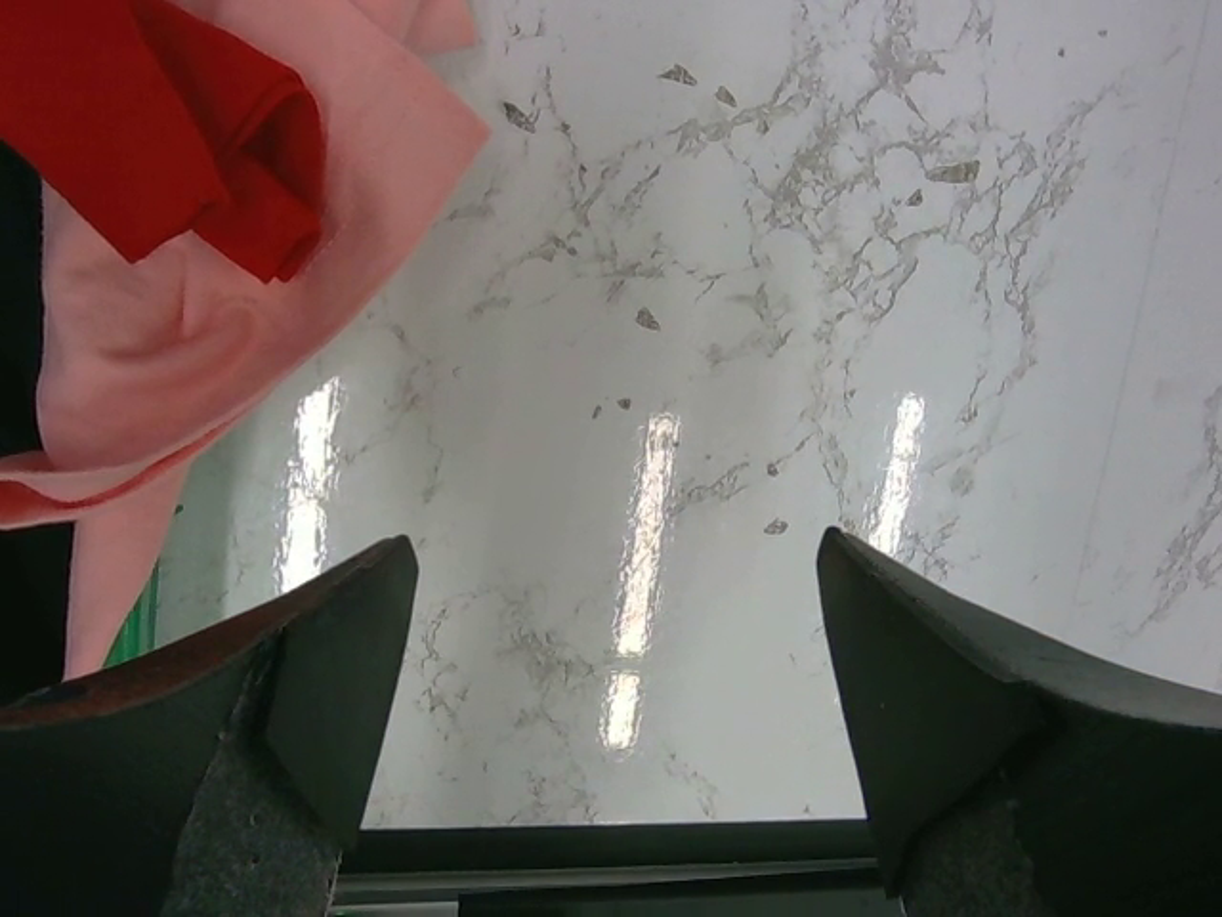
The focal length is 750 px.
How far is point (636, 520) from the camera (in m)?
0.306
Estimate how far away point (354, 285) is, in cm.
17.8
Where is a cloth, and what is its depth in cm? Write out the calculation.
Position in the image: (167, 344)
Opposite edges: (44, 214), (271, 385)
Size in the image = sqrt((271 - 44)^2 + (385 - 214)^2) = 284 px
True size: about 7.0 cm
Distance from the camera = focal length * true size / size in the image = 750 * 7.0 / 284 = 18.5 cm
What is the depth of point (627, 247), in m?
0.287
